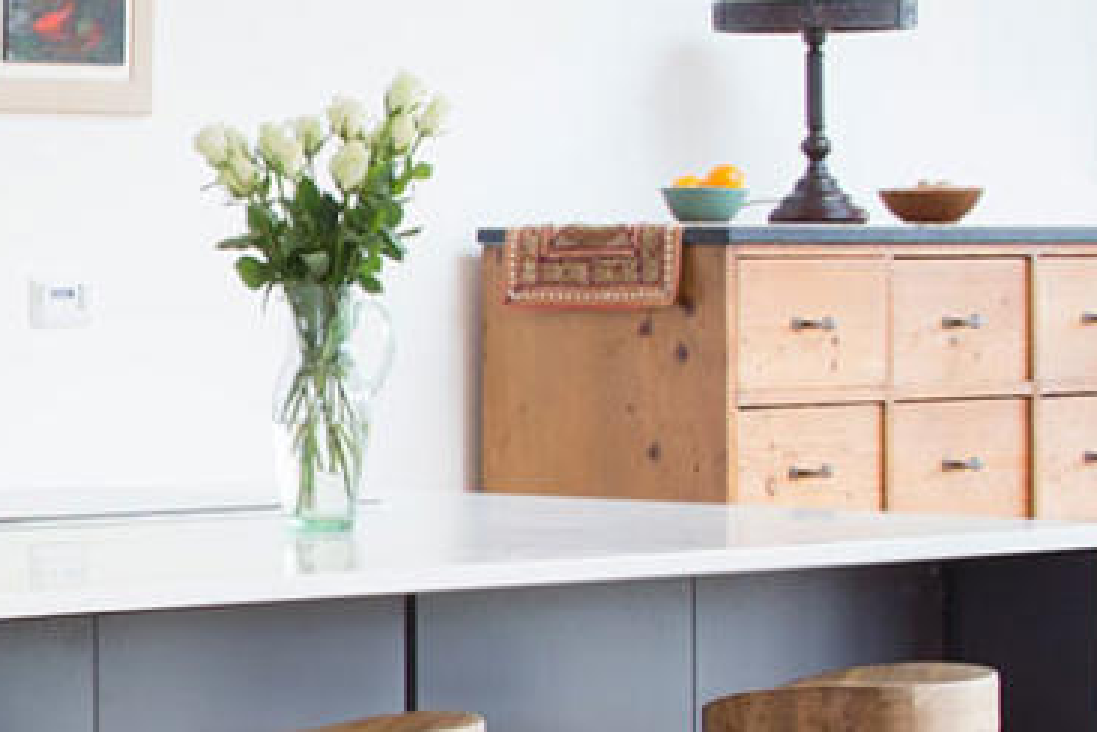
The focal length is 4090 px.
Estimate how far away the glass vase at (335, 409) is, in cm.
464.8
